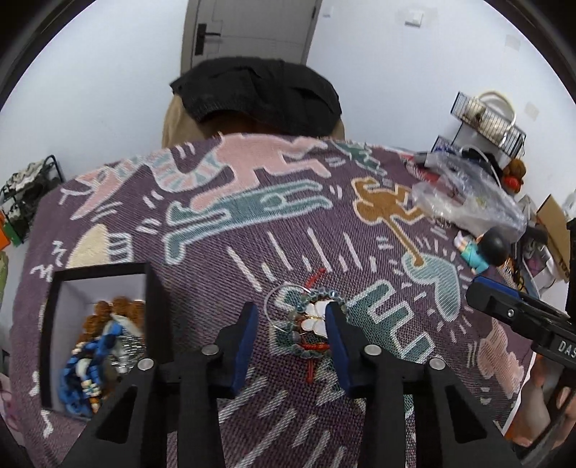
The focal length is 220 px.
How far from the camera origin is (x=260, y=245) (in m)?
0.23

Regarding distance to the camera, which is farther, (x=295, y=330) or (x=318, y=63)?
(x=318, y=63)

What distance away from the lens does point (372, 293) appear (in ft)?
0.72

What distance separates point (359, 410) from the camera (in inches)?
5.61

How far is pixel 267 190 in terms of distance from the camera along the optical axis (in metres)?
0.30

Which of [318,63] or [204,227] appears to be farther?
[318,63]

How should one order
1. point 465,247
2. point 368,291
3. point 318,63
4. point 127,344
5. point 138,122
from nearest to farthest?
point 127,344, point 368,291, point 465,247, point 138,122, point 318,63

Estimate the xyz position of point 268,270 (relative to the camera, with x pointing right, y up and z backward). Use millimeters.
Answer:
(-21, -20, -217)

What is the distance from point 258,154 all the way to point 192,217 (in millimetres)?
170

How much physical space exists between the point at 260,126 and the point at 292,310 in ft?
1.75

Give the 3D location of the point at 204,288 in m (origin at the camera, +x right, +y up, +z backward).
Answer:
(-0.078, -0.035, -0.192)

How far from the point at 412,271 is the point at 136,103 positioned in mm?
1640

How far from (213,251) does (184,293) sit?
0.06 m

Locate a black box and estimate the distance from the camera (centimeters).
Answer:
(155,288), 13.6 centimeters

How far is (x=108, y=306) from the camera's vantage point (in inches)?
5.39

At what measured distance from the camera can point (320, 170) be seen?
36.1cm

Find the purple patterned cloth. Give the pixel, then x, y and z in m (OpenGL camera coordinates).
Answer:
[252, 223], at (-0.043, 0.031, -0.253)

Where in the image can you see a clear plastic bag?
(468, 194)

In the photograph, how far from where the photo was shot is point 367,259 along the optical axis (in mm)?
251

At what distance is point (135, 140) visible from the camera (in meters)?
1.12

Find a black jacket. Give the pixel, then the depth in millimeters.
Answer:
(259, 94), 471 millimeters
